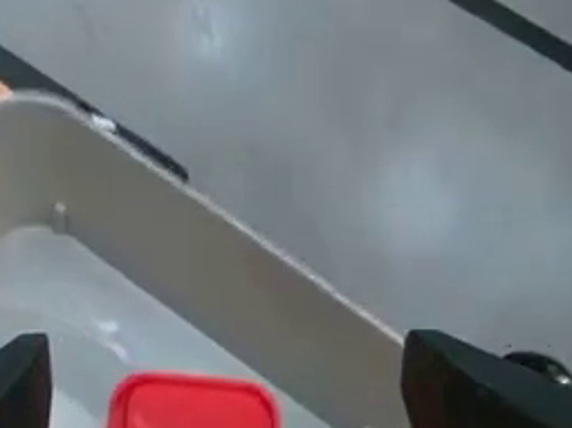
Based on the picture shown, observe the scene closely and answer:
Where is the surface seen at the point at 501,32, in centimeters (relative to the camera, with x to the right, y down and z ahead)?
(44.6, -38.6, 168.6)

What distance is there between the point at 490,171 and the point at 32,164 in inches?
52.97

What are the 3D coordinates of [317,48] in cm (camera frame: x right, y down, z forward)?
(5.5, -33.3, 152.2)

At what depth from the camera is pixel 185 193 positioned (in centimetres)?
22.6

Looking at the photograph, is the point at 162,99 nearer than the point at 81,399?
No

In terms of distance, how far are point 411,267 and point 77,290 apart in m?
1.12

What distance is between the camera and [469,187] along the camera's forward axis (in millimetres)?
1477

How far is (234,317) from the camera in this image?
0.27m

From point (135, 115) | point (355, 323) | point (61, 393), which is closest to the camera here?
point (355, 323)

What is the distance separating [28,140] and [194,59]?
1221mm

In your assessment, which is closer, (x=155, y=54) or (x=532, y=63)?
(x=155, y=54)

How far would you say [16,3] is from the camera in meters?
1.36

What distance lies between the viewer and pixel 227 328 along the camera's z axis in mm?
275

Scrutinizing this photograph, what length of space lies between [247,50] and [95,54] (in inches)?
11.96

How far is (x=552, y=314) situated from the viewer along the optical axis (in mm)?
1408

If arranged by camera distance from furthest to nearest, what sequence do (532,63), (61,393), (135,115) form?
1. (532,63)
2. (135,115)
3. (61,393)

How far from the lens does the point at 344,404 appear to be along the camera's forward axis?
0.27 metres

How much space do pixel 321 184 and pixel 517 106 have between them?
0.48m

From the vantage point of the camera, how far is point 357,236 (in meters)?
1.35

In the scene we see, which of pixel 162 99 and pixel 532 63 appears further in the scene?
pixel 532 63

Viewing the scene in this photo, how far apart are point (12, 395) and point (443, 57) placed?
1600 millimetres

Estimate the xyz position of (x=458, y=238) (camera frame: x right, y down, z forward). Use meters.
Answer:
(0.307, 0.048, 1.417)

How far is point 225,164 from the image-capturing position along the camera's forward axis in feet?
4.38
